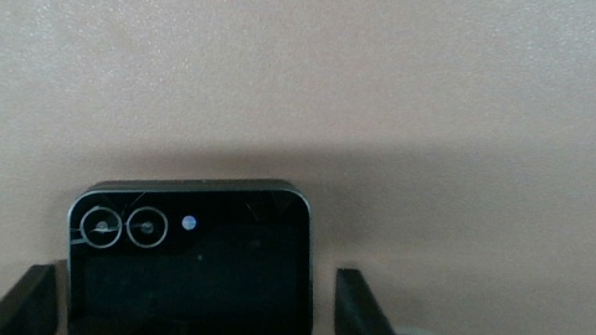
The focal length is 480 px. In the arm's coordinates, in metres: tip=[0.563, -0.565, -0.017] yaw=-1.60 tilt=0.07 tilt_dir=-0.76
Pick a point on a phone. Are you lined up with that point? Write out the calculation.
Phone: at (191, 271)
Where the gripper would land: (197, 279)
Offset right in the image ≈ 0.000 m
Offset up in the image ≈ 0.013 m
Image right, in the arm's axes = (cos(yaw), sin(yaw)) = (cos(-1.60), sin(-1.60)) = (-0.029, -1.000)
Image up, in the arm's axes = (-sin(yaw), cos(yaw)) = (1.000, -0.029)
Move = offset right * image right + offset up * image up = 0.000 * (-0.029, -1.000) + 0.013 * (1.000, -0.029) = (0.013, 0.000) m
Target = tip + move = (0.563, -0.565) + (0.013, 0.000) = (0.576, -0.565) m
Length of the move = sqrt(0.013^2 + 0.000^2) = 0.013 m
Lined up (within 0.02 m)? 0.013 < 0.02, so yes
